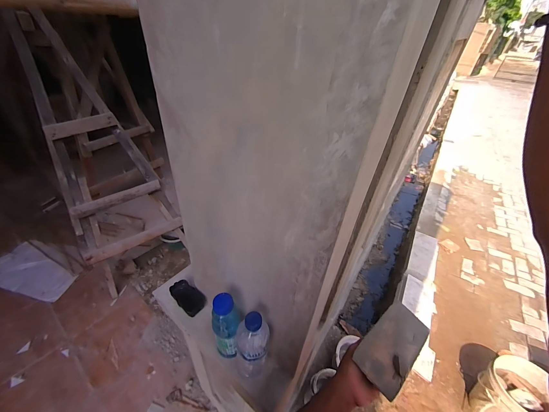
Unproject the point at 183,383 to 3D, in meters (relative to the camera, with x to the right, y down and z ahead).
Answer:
(-0.427, 0.834, 1.133)

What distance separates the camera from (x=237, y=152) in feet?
1.111

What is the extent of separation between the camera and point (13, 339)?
1166 mm

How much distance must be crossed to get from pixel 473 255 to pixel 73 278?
120.67 inches

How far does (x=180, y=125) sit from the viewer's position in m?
0.388

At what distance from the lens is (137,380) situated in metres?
1.131

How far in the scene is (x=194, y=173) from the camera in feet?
1.422

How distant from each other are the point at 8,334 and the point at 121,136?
110.5cm

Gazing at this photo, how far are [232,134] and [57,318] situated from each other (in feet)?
5.256

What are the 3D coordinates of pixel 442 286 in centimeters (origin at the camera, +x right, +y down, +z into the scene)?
(135.7, 65.0, 195.4)

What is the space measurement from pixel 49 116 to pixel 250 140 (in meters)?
1.188

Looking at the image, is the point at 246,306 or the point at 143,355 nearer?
the point at 246,306

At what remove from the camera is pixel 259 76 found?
26.0 cm

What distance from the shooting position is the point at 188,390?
1.119 m

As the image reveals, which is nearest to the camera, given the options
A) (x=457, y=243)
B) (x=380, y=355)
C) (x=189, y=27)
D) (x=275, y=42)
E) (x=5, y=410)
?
(x=275, y=42)

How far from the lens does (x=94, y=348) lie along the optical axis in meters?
1.209

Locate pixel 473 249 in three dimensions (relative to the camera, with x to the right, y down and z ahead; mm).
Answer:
(1792, 393, 2172)

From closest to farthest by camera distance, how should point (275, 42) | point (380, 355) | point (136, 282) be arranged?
point (275, 42), point (380, 355), point (136, 282)

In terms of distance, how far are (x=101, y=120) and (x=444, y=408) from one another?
225.7cm

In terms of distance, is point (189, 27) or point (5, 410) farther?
point (5, 410)

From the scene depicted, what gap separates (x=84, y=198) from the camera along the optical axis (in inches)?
44.79

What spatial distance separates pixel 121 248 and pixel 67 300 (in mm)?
459

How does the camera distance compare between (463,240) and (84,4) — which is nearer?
(84,4)
